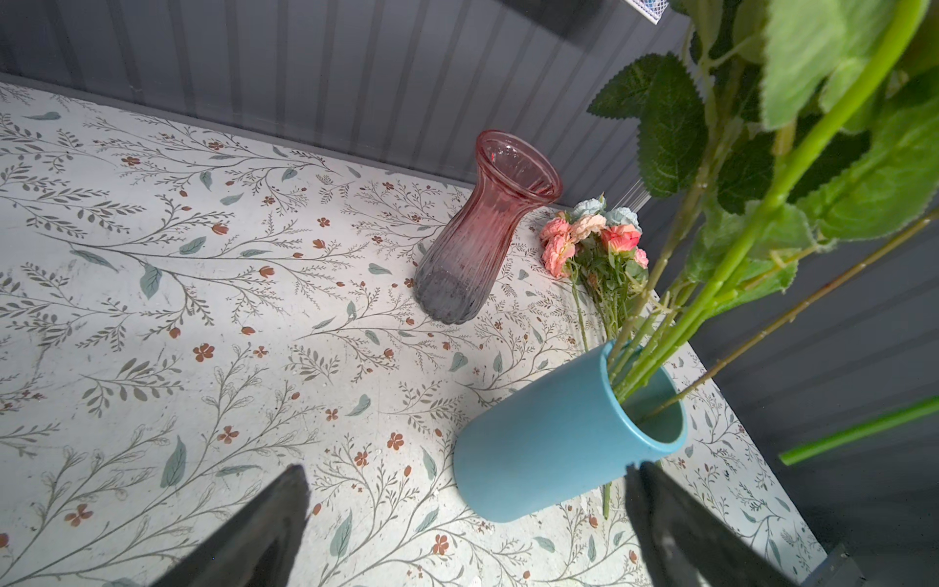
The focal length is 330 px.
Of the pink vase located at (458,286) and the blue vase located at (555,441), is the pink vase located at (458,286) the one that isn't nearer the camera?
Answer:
Yes
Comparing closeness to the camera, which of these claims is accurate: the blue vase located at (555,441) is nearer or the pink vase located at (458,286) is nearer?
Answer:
The blue vase is nearer
